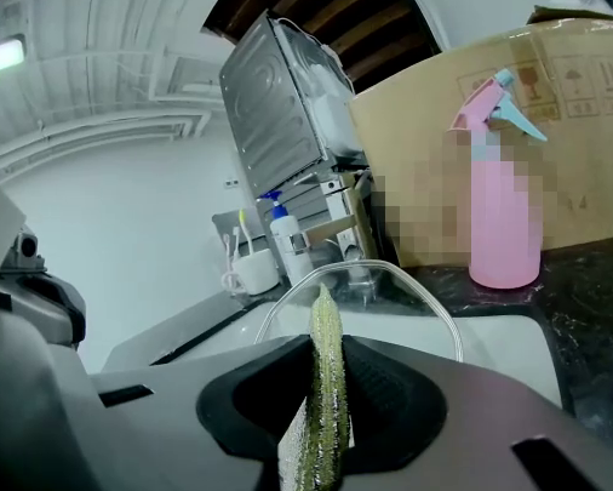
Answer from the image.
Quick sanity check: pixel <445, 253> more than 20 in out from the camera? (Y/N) N
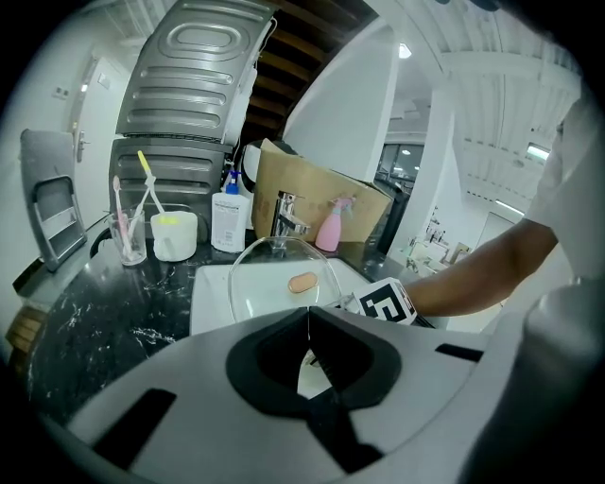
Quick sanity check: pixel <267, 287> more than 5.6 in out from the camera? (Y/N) Y
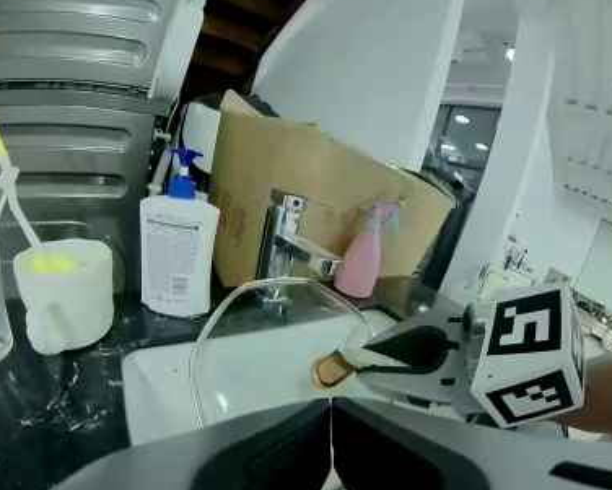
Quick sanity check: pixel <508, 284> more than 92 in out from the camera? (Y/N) N
